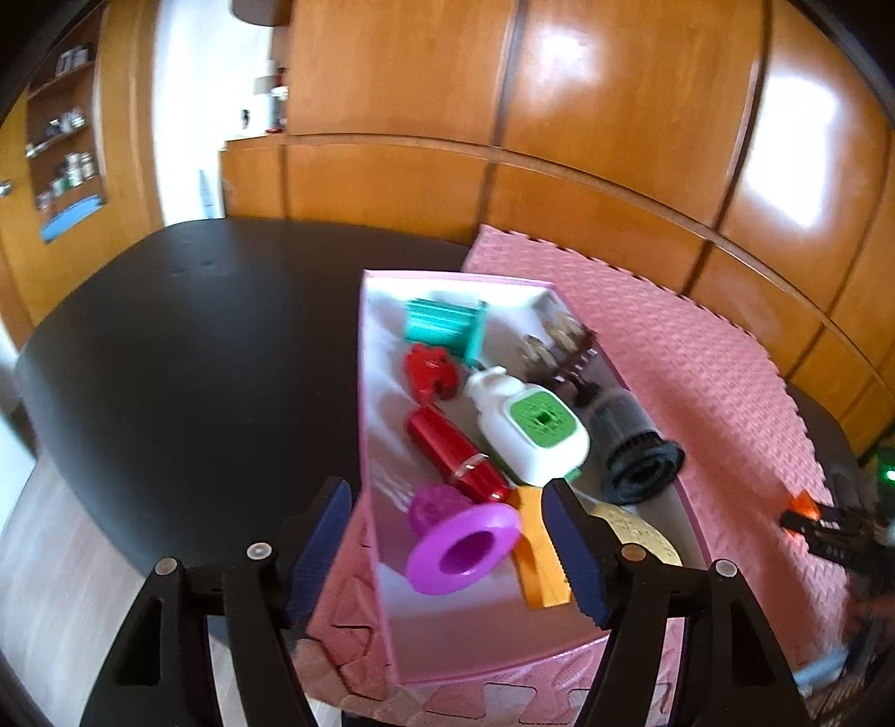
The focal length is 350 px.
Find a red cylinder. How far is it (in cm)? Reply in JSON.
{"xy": [458, 460], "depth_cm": 17.8}
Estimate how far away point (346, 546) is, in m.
0.163
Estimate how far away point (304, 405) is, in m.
0.253
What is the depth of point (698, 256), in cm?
43.2
